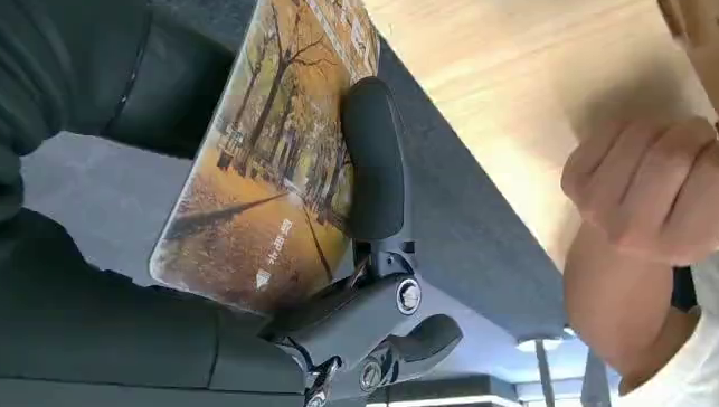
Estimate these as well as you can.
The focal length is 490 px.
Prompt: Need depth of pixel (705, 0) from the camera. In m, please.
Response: 0.129 m

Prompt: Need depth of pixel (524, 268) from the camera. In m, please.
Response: 2.493 m

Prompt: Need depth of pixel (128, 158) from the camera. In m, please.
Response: 1.629 m

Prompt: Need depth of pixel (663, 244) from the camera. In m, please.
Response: 0.249 m

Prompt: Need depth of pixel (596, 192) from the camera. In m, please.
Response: 0.266 m

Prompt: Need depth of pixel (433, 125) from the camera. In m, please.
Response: 1.463 m

